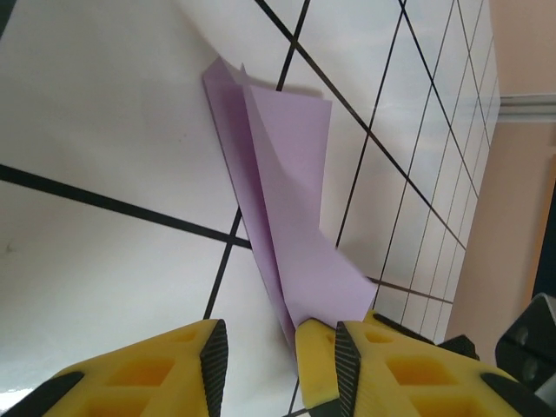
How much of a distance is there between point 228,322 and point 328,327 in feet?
0.173

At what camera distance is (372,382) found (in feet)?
0.211

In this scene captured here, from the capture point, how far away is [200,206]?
0.139 m

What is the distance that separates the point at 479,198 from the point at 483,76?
288mm

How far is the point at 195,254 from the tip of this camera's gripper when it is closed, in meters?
0.061

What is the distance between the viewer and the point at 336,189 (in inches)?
8.75

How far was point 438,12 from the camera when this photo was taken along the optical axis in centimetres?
31.4

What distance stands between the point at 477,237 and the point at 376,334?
2.353 ft

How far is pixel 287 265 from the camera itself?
0.187 m

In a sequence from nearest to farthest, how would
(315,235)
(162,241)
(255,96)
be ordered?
1. (162,241)
2. (255,96)
3. (315,235)

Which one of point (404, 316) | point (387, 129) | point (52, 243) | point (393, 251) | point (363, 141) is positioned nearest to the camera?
point (52, 243)

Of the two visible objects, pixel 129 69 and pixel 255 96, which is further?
pixel 255 96

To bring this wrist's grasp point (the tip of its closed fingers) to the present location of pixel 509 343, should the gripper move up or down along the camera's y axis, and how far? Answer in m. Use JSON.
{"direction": "down", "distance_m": 0.028}

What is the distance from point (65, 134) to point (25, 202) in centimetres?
2.2

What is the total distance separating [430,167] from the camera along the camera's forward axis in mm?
373

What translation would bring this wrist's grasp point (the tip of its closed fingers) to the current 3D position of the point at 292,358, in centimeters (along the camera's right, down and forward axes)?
(0.9, 5.8, 12.1)

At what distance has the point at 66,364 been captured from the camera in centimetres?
10.8

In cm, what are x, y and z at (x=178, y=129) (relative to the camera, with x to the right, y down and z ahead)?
(-3.6, -3.0, 12.5)

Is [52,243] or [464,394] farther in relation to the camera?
[52,243]

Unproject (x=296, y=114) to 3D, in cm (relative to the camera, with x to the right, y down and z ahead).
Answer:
(1.0, -4.9, 17.6)

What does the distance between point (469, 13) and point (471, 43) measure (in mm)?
40

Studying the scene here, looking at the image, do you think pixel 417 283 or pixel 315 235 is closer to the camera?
pixel 315 235

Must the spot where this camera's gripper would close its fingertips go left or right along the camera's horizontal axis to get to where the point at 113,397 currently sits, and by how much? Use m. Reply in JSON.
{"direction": "left", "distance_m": 0.029}

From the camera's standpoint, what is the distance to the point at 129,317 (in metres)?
0.122

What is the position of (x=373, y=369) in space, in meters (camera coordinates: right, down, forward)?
(0.019, 0.031, 0.066)

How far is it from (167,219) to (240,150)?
44mm

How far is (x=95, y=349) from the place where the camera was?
0.115 meters
